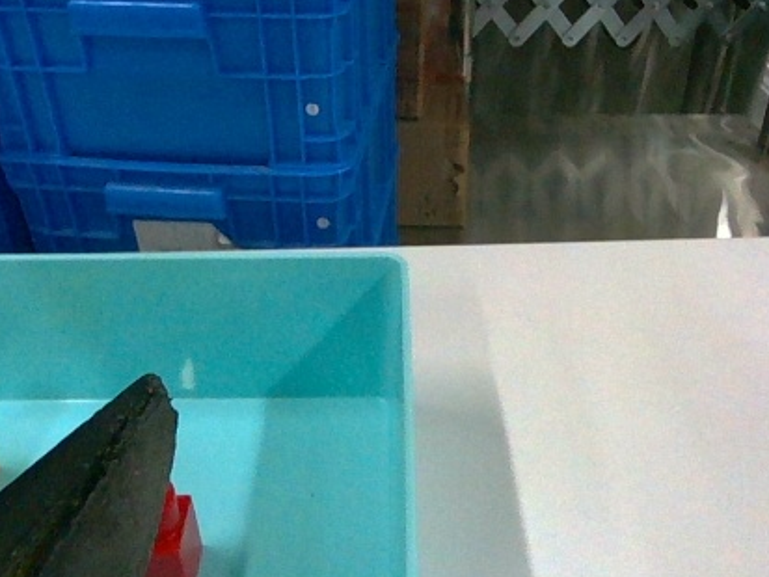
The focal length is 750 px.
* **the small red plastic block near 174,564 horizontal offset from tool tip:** left by 114mm
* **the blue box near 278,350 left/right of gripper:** left
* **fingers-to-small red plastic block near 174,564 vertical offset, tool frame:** down by 227mm
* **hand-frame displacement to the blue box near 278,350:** left by 90mm; down by 220mm; forward by 261mm
